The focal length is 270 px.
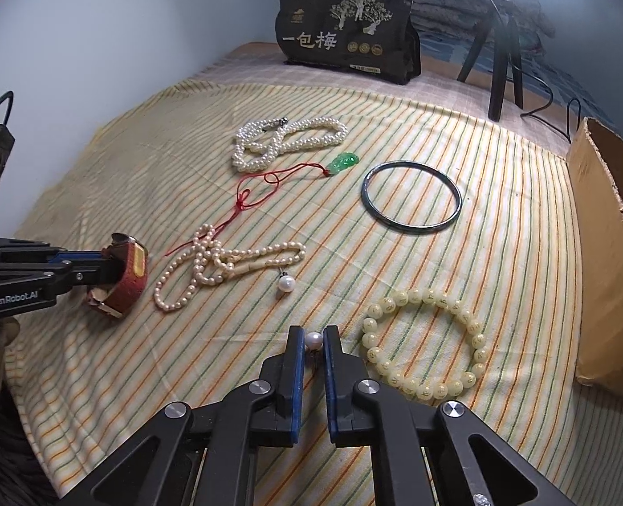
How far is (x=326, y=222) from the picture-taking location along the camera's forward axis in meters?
0.170

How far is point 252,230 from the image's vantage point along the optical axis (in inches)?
6.86

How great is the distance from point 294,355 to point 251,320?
0.167ft

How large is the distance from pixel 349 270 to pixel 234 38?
0.649 metres

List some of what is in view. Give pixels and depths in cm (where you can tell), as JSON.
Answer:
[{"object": "tripod", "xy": [502, 56]}, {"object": "pinkish pearl strand", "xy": [225, 265]}, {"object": "black bag", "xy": [346, 33], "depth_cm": 30.0}, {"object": "cream bead bracelet", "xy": [426, 340]}, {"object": "small pearl earring", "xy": [314, 340], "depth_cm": 12.3}, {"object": "white pearl necklace", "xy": [283, 142]}]

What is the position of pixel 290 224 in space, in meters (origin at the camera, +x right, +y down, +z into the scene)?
(-0.013, -0.018, 0.173)

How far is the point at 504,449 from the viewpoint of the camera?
43 mm

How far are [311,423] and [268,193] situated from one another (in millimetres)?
152

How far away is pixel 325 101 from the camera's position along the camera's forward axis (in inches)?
10.78

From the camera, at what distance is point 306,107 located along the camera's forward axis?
0.886 ft

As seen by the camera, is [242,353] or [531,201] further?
[531,201]

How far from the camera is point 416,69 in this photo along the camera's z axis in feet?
1.050

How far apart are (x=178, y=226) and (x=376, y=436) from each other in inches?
7.29

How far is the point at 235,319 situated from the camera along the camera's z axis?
0.140 meters

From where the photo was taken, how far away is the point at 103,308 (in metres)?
0.136

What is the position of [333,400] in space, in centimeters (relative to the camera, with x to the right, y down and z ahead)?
(0.7, 4.4, 7.3)

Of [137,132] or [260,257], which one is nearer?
[260,257]

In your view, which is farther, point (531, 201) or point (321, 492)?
point (531, 201)
